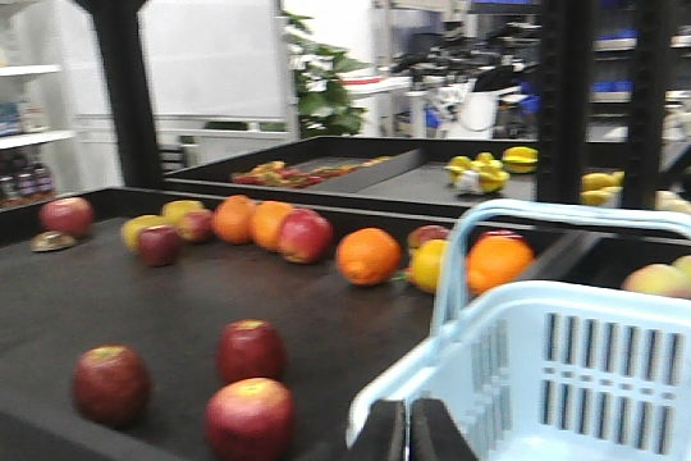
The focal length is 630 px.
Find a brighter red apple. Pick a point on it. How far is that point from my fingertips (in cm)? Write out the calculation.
Where the fingertips would meet: pixel (406, 444), depth ≈ 12.0 cm
Brighter red apple: pixel (305, 231), depth ≈ 109.1 cm
Forward = object depth - fingertip depth = 109.1 - 12.0 = 97.1 cm
Right of the fingertips ≈ -17.4 cm
Down from the fingertips ≈ -12.6 cm
Total distance = sqrt(forward^2 + right^2 + down^2) = sqrt(97.1^2 + (-17.4)^2 + (-12.6)^2) = 99.4 cm
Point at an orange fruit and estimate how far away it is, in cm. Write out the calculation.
Pixel: (367, 252)
Edges: (335, 256), (401, 256)
Size in the image = 401 - 335 = 66 px
Physical size ≈ 10.2 cm
Distance from the camera = focal length * physical size / size in the image = 630 * 10.2 / 66 = 97.4 cm
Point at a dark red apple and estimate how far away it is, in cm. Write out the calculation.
Pixel: (251, 412)
Edges: (205, 425), (294, 425)
Size in the image = 294 - 205 = 89 px
Physical size ≈ 7.7 cm
Distance from the camera = focal length * physical size / size in the image = 630 * 7.7 / 89 = 54.5 cm
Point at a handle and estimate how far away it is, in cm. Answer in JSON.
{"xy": [453, 295], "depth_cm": 46.5}
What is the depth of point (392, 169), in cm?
180.6
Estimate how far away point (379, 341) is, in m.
0.811
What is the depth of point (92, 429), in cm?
50.8
